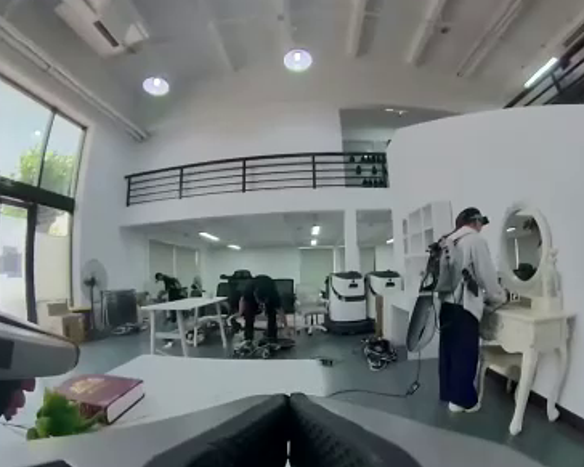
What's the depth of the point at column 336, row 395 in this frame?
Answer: Roughly 1.79 m
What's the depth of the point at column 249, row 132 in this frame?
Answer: Roughly 5.40 m
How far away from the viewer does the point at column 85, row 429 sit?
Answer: Roughly 0.30 m
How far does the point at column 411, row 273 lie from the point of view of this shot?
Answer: Roughly 3.31 m
